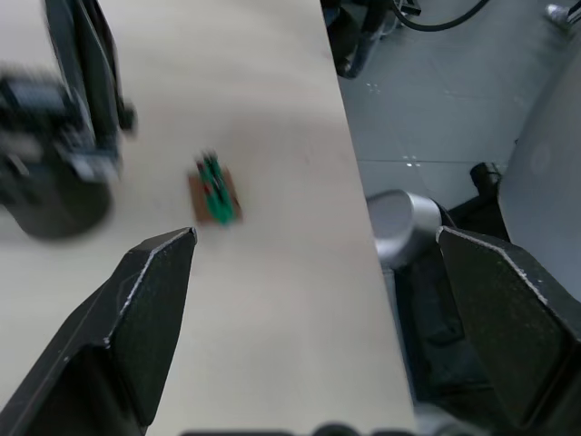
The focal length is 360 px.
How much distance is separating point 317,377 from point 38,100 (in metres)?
0.18

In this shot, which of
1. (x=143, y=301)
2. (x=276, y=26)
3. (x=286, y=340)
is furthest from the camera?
(x=276, y=26)

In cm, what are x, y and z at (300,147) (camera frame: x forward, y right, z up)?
(26.6, 0.8, 5.1)

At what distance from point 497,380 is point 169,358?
7.2cm

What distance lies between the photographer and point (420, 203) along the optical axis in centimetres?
39.1

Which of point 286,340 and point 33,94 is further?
point 286,340

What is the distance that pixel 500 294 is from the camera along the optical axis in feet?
0.24

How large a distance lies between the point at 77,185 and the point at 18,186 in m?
0.02

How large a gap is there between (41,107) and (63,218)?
0.05m

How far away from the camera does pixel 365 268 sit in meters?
0.22

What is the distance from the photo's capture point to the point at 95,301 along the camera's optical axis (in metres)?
0.06

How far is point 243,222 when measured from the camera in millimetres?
218

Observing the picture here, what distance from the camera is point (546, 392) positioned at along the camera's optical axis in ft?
0.21

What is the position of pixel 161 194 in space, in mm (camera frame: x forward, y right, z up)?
(216, -77, 13)

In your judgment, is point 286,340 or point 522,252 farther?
point 286,340

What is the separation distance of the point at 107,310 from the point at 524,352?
0.08 metres

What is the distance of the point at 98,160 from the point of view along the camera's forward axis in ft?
0.47

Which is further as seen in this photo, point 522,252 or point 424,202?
point 424,202

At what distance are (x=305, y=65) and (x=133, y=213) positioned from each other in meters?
0.21

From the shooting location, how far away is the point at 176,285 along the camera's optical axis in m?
0.08

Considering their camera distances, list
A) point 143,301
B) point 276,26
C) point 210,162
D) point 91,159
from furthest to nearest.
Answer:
point 276,26 > point 210,162 > point 91,159 > point 143,301

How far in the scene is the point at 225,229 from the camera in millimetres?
212

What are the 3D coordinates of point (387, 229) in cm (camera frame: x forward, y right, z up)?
(39.6, 10.7, -1.4)
